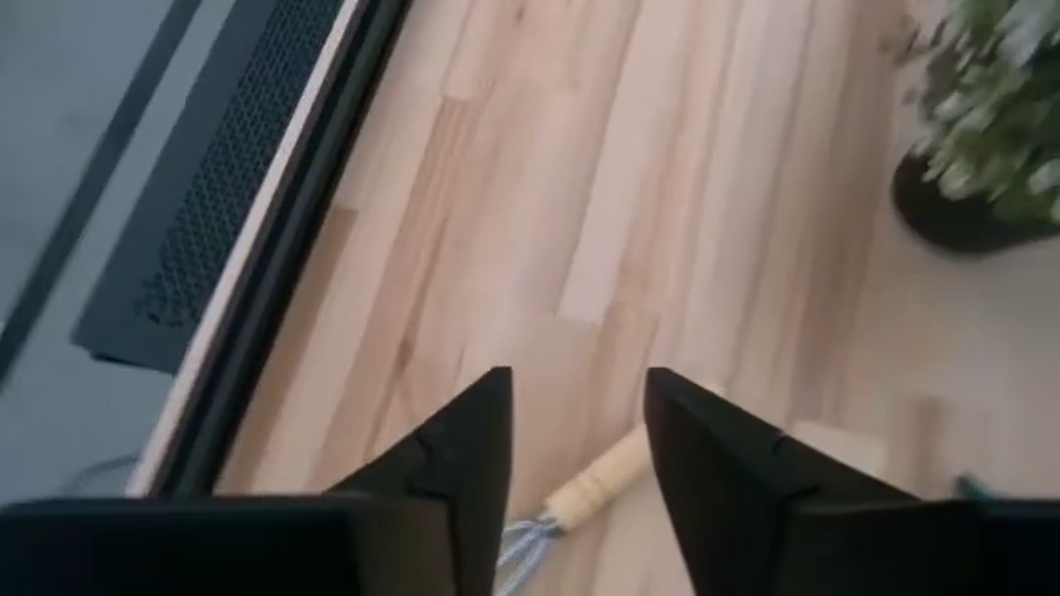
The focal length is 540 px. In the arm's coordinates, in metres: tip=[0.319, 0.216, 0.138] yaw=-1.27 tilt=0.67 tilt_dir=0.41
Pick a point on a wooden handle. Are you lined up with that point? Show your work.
Wooden handle: at (620, 466)
Spot straight below the gripper: (585, 441)
Offset right in the image ≈ 0.015 m
Offset up in the image ≈ -0.011 m
Image right, in the arm's axes = (cos(yaw), sin(yaw)) = (cos(-1.27), sin(-1.27)) = (0.296, -0.955)
Image up, in the arm's axes = (-sin(yaw), cos(yaw)) = (0.955, 0.296)
Move = offset right × image right + offset up × image up = 0.015 × (0.296, -0.955) + (-0.011) × (0.955, 0.296) = (-0.006, -0.018) m
Goal = tip + move = (0.319, 0.216) + (-0.006, -0.018) = (0.313, 0.198) m
Distance to move = √((-0.006)² + (-0.018)²) = 0.019 m
Lined up (within 0.02 m)? 0.019 < 0.02, so yes
